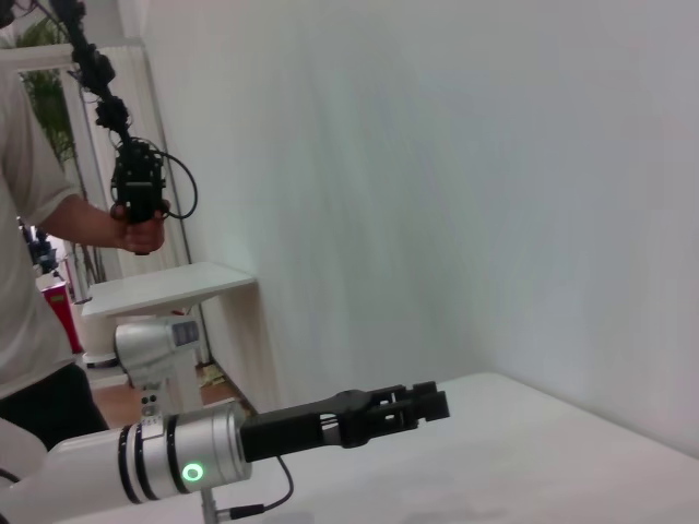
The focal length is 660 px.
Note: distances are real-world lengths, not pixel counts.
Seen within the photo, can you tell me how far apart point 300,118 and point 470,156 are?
2.103ft

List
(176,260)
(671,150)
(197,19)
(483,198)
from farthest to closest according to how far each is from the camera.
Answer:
(176,260) → (197,19) → (483,198) → (671,150)

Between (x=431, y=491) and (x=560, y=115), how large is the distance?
0.399m

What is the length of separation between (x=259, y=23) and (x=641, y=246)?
117.7cm

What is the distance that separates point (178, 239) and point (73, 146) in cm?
68.8

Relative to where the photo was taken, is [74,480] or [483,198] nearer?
[74,480]

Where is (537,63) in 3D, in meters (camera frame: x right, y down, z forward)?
(0.192, -0.213, 0.708)

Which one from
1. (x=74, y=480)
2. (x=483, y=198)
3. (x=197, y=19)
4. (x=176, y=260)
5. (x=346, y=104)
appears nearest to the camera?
(x=74, y=480)

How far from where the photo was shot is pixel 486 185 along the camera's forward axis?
2.735 feet

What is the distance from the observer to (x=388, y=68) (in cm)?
101.2

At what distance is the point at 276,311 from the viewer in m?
1.911

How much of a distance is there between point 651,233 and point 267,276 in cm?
142.9

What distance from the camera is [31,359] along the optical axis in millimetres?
973

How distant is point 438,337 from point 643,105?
0.523 meters

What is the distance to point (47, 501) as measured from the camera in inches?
14.85

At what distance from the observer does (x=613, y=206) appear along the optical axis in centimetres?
65.1

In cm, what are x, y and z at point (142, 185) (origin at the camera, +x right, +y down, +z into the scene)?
(-30.8, -11.3, 95.4)

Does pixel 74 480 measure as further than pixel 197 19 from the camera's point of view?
No

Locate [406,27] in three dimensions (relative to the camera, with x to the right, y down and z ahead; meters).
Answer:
(0.070, -0.333, 0.939)

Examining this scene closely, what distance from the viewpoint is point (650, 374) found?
65.1 centimetres

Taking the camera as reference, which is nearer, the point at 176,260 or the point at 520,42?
the point at 520,42

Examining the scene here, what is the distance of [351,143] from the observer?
3.908 feet

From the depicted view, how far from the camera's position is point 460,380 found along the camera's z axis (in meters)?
0.876
